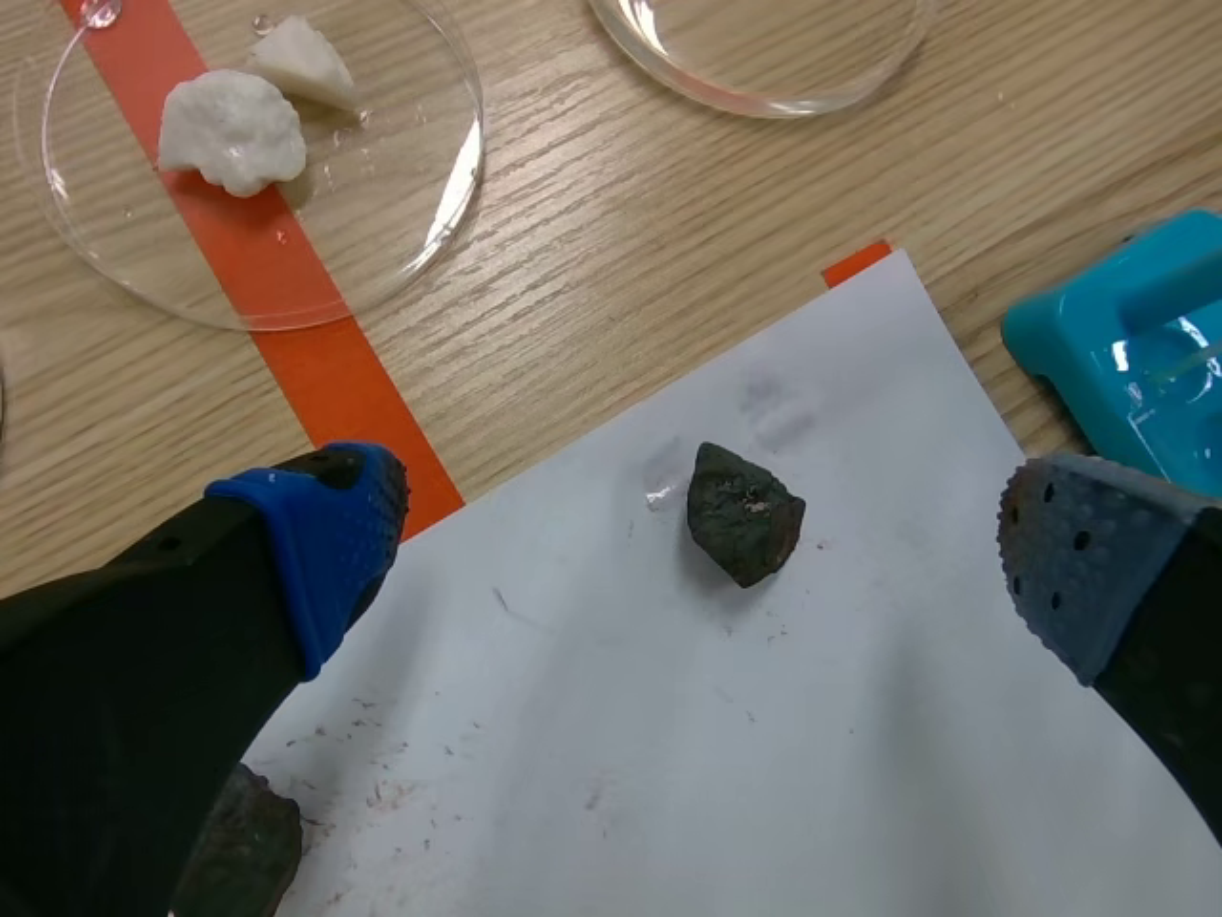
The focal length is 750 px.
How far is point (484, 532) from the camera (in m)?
0.15
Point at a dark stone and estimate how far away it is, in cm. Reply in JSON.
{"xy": [745, 516], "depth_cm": 14.3}
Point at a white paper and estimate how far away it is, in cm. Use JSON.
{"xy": [562, 725], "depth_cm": 14.7}
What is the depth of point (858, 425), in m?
0.17
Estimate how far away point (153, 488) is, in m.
0.14
